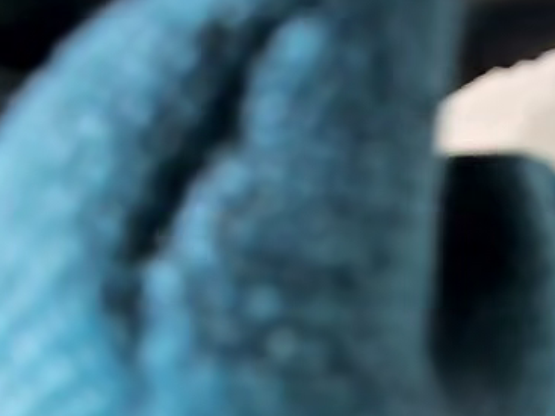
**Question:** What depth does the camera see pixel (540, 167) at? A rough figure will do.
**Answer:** 63 millimetres

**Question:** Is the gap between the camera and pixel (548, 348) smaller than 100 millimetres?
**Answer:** Yes

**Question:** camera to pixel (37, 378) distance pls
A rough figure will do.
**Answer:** 52 millimetres

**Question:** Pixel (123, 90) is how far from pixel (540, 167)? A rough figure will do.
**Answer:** 56 millimetres

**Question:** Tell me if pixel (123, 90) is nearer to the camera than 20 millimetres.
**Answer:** No

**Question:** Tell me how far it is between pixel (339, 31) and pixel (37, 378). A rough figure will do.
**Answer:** 51 millimetres

